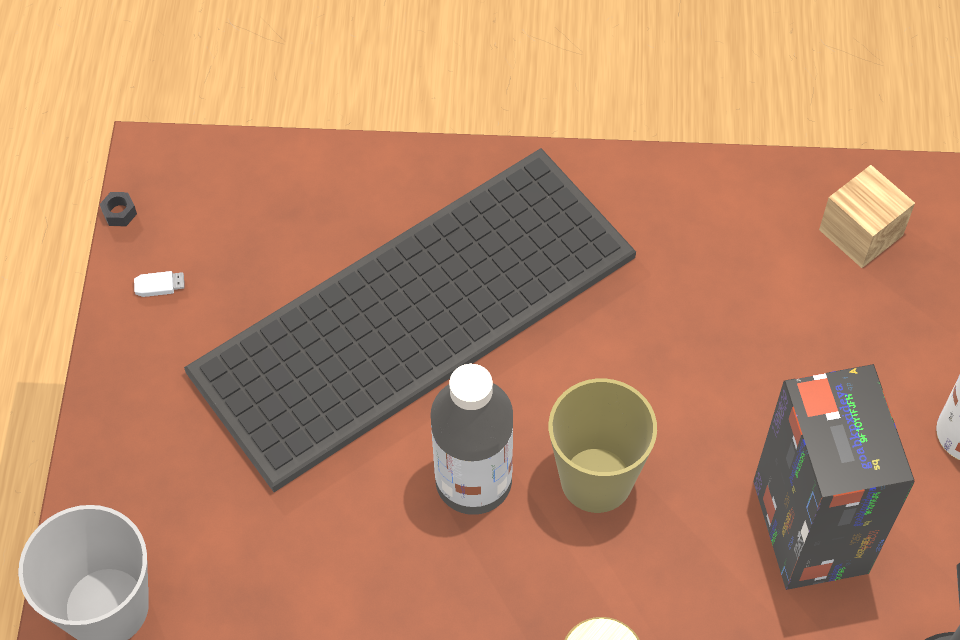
i need the depth for the plug seen at (158,283)
Answer:
The depth is 1.46 m.
What's the distance to the keyboard seen at (407,317) from the camera position?
Answer:
Depth: 1.43 m.
How much distance separates the camera from the cup seen at (87,573)?
Answer:
About 1.33 m.
How far is it from the plug seen at (158,283) over to the keyboard seen at (407,317)?
Answer:
0.21 m or so.
Camera-wise, the nut seen at (118,201) or the surface at (951,27), which is closer?
Answer:
The nut seen at (118,201) is nearer.
What is the distance between the camera and the surface at (769,346)?
Answer:
Around 1.43 m.
Measure how far the nut seen at (118,201) and the cup seen at (87,573) are from each other.
Answer:
They're about 0.34 m apart.
Tell me the distance from the viewpoint to the surface at (496,578).
Answer:
About 1.33 m.
